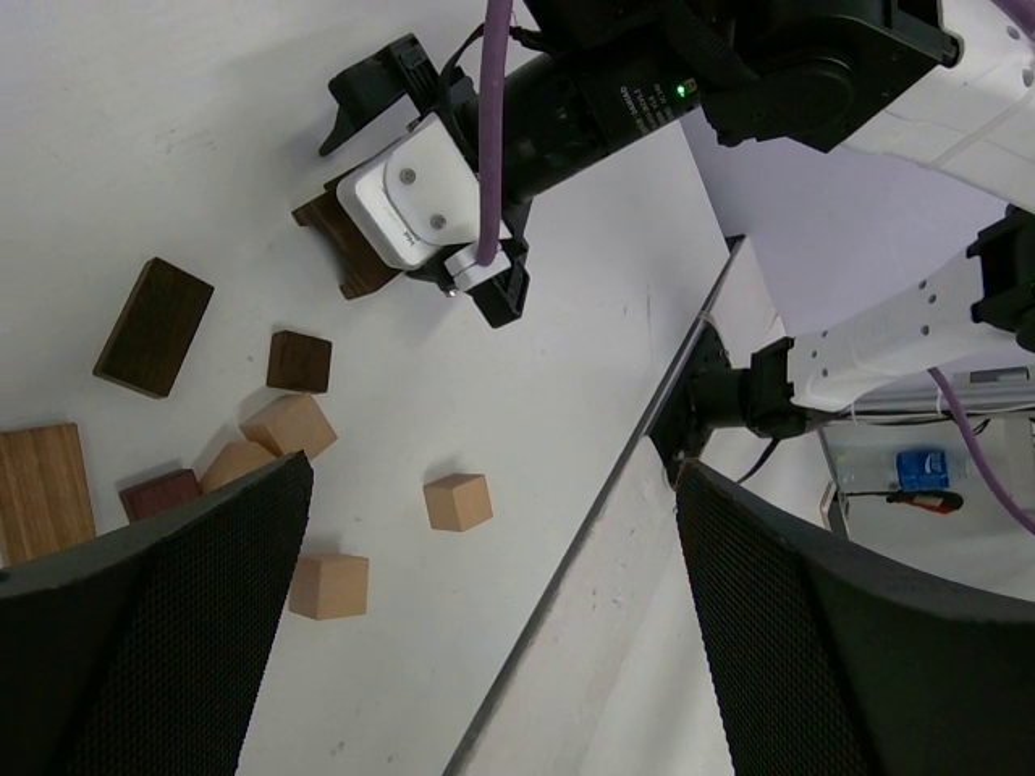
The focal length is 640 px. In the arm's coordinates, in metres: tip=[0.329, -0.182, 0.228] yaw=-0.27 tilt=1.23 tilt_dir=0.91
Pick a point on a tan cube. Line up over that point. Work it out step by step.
Tan cube: pixel (329, 586)
Going straight down, the gripper lands at: (176, 480)
Error right in the picture: about 0.076 m
Error up in the picture: about -0.052 m
Picture right, in the arm's axes = (cos(yaw), sin(yaw)) = (cos(-0.27), sin(-0.27)) = (0.964, -0.267)
Picture up, in the arm's axes = (-sin(yaw), cos(yaw)) = (0.267, 0.964)
Move = error right * picture right + error up * picture up = 0.076 * (0.964, -0.267) + (-0.052) * (0.267, 0.964) = (0.059, -0.070) m
Target = tip + move = (0.329, -0.182) + (0.059, -0.070) = (0.388, -0.252) m
Length of the move = sqrt(0.059^2 + (-0.070)^2) = 0.092 m
Lined up to begin with (within 0.02 m)? 0.092 >= 0.02, so no
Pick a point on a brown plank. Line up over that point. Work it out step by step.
Brown plank: pixel (156, 327)
Going straight down, the gripper lands at: (176, 480)
Error right in the picture: about -0.017 m
Error up in the picture: about 0.068 m
Picture right, in the arm's axes = (cos(yaw), sin(yaw)) = (cos(-0.27), sin(-0.27)) = (0.964, -0.267)
Picture up, in the arm's axes = (-sin(yaw), cos(yaw)) = (0.267, 0.964)
Move = error right * picture right + error up * picture up = -0.017 * (0.964, -0.267) + 0.068 * (0.267, 0.964) = (0.002, 0.070) m
Target = tip + move = (0.329, -0.182) + (0.002, 0.070) = (0.331, -0.112) m
Length of the move = sqrt(0.002^2 + 0.070^2) = 0.070 m
Lined up to begin with (within 0.02 m)? 0.070 >= 0.02, so no
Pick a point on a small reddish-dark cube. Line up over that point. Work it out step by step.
Small reddish-dark cube: pixel (299, 359)
Going straight down, the gripper lands at: (176, 480)
Error right in the picture: about 0.056 m
Error up in the picture: about 0.066 m
Picture right, in the arm's axes = (cos(yaw), sin(yaw)) = (cos(-0.27), sin(-0.27)) = (0.964, -0.267)
Picture up, in the arm's axes = (-sin(yaw), cos(yaw)) = (0.267, 0.964)
Move = error right * picture right + error up * picture up = 0.056 * (0.964, -0.267) + 0.066 * (0.267, 0.964) = (0.072, 0.049) m
Target = tip + move = (0.329, -0.182) + (0.072, 0.049) = (0.401, -0.133) m
Length of the move = sqrt(0.072^2 + 0.049^2) = 0.087 m
Lined up to begin with (within 0.02 m)? 0.087 >= 0.02, so no
